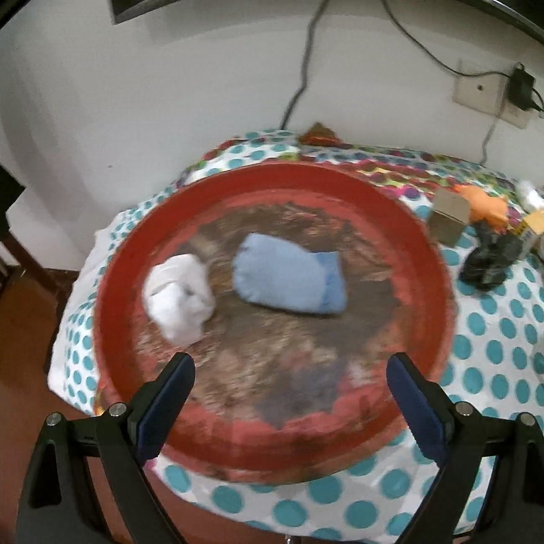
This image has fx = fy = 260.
[request] Give me the depth of the cloth located at [276, 273]. Tell me briefly.
[reply] The camera is 0.205 metres from the cloth located at [276, 273].
[request] Give me the depth of the worn red round tray. Tell me briefly.
[reply] The camera is 0.177 metres from the worn red round tray.
[request] Measure the width of the cloth located at [276, 273] from the image. Tell me briefly.
[reply] Approximately 0.054 metres.
[request] Compute the real length of the cloth located at [276, 273]. Tell me briefly.
[reply] Best guess, 0.099 metres.
